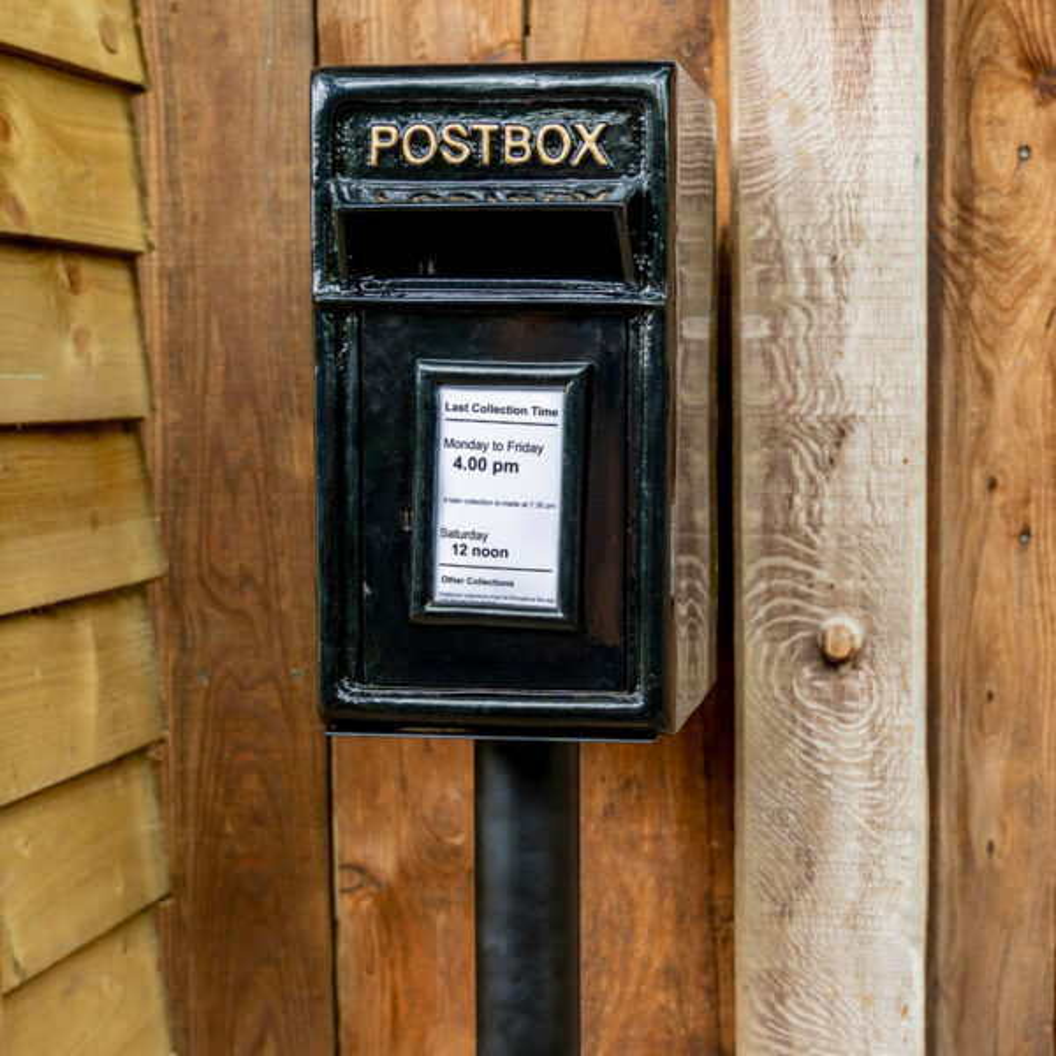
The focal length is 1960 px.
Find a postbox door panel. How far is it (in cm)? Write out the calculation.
Location: (395, 506)
Edges: (483, 312), (504, 689)
Size in the image = √((504 − 483)² + (689 − 312)²) = 378 px
Actual size ≈ 29.0 cm
Distance from the camera = focal length × actual size ÷ size in the image = 1960 × 29.0 ÷ 378 = 150.4 cm
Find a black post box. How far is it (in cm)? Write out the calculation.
Location: (513, 400)
Edges: (513, 67), (518, 733)
Size in the image = √((518 − 513)² + (733 − 67)²) = 666 px
Actual size ≈ 50.8 cm
Distance from the camera = focal length × actual size ÷ size in the image = 1960 × 50.8 ÷ 666 = 149.5 cm
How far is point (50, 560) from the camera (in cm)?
169.1
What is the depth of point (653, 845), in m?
1.862
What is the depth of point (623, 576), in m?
1.497
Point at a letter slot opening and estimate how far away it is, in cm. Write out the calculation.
Location: (486, 242)
Edges: (342, 242), (627, 245)
Size in the image = √((627 − 342)² + (245 − 242)²) = 285 px
Actual size ≈ 21.6 cm
Distance from the camera = focal length × actual size ÷ size in the image = 1960 × 21.6 ÷ 285 = 148.5 cm
